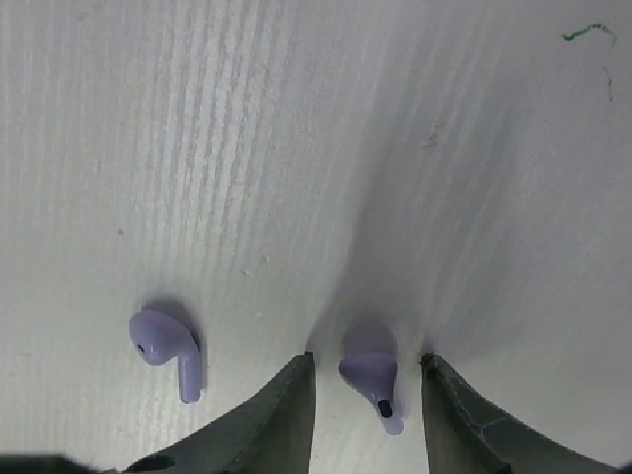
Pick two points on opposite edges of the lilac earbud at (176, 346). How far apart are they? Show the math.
Real size: about 1.2 cm
Edges: (157, 365), (191, 334)
Size in the image = sqrt((191 - 157)^2 + (365 - 334)^2) = 46 px
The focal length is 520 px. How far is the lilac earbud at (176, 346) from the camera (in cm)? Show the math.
Depth = focal length * real size / size in the image = 520 * 1.2 / 46 = 13.6 cm
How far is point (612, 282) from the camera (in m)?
0.14
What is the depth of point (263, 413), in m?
0.10
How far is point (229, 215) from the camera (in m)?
0.13
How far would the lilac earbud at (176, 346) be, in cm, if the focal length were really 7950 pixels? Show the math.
Depth = focal length * real size / size in the image = 7950 * 1.2 / 46 = 207.4 cm
